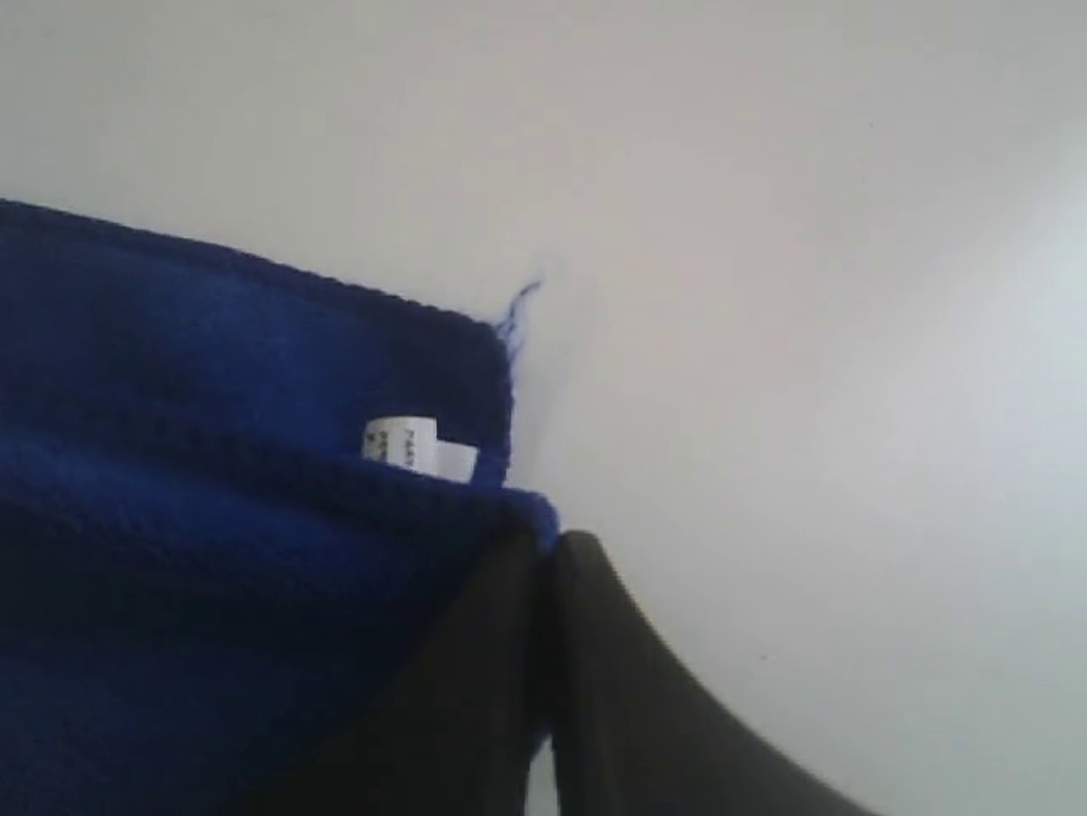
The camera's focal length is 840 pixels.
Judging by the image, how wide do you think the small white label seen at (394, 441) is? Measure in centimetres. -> It measures about 1.3 centimetres.
